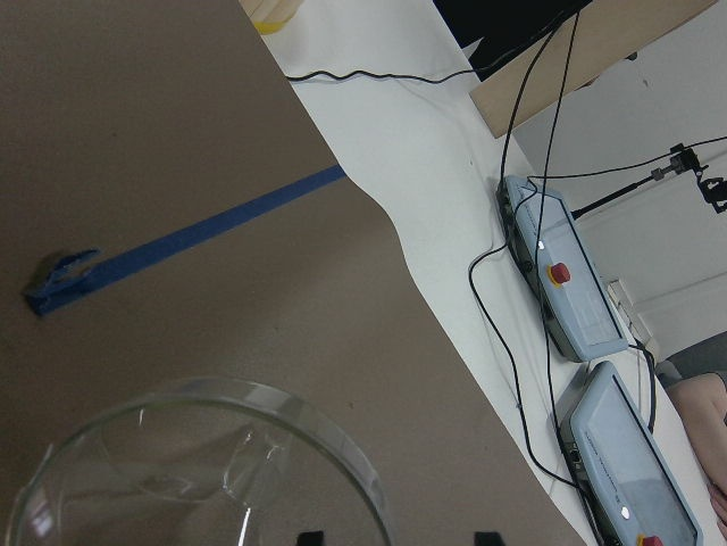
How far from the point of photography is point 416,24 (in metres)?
0.85

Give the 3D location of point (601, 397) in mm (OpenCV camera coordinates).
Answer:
(325, 167, 719)

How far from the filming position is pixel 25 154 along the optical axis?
0.705 feet

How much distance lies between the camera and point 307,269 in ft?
0.99

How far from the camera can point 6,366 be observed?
7.15 inches

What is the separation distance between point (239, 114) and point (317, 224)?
0.08 m

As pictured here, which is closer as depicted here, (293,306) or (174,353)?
(174,353)

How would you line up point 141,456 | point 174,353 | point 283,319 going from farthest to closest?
1. point 283,319
2. point 174,353
3. point 141,456

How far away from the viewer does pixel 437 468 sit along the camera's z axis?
0.32 metres

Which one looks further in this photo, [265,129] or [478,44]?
[478,44]

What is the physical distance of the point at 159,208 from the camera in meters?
0.25

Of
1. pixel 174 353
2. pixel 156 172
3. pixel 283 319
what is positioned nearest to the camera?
pixel 174 353

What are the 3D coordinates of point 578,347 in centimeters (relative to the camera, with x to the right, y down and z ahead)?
(29.9, 10.0, 73.3)

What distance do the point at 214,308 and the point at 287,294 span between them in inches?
1.84

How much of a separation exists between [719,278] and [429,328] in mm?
2243

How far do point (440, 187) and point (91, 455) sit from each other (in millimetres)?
572

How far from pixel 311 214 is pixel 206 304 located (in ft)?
0.33

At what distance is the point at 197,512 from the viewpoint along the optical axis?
0.682ft

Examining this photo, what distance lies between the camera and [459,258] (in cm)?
65.9

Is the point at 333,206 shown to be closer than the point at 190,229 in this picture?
No

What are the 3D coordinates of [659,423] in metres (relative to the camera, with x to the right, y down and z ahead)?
(0.529, 0.265, 0.941)

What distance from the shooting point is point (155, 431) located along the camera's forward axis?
209mm
